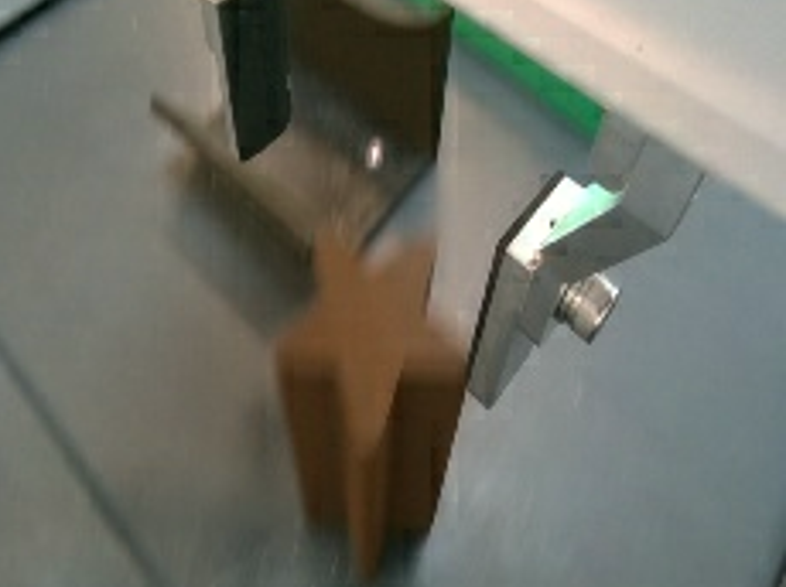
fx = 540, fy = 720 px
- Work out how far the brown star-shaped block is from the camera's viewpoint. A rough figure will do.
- 139 millimetres
